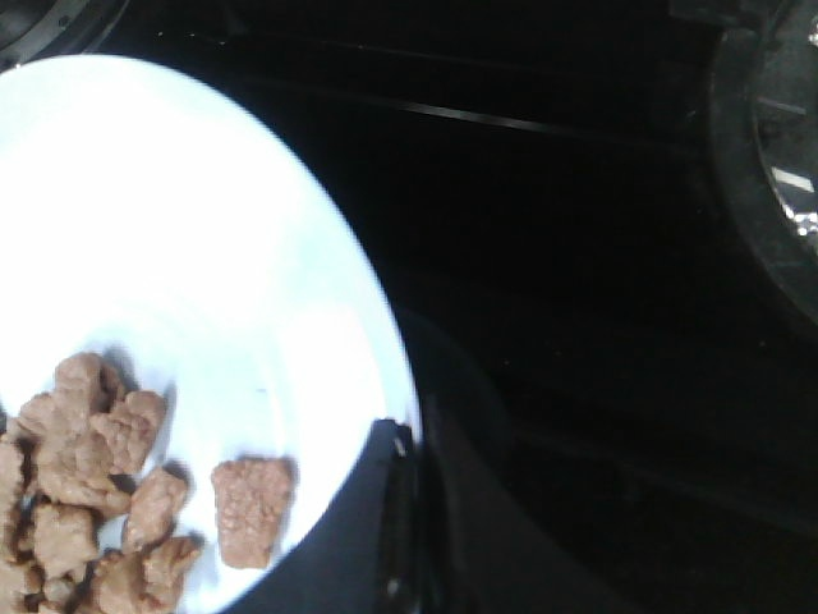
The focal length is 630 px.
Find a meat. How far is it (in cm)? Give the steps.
Location: (253, 486)
Endpoints: (251, 459), (251, 567)
Size in the image = 567 - 459 = 108 px
Physical size ≈ 2.4 cm
Depth = focal length × physical size / size in the image = 630 × 2.4 / 108 = 14.0 cm
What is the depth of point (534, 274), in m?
0.208
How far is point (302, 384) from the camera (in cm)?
14.5
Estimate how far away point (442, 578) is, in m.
0.077
